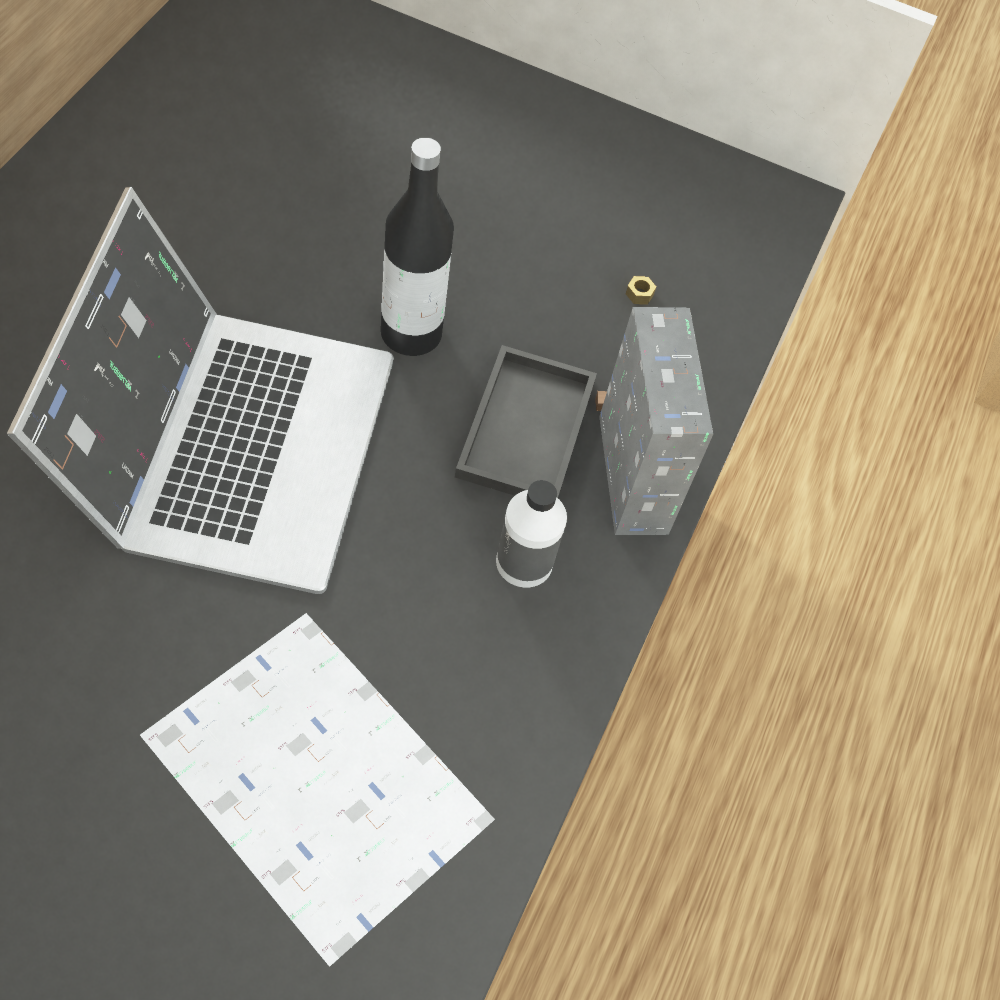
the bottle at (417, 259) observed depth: 1.41 m
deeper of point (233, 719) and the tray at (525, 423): the tray at (525, 423)
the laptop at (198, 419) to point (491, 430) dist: 0.34 m
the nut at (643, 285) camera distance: 1.65 m
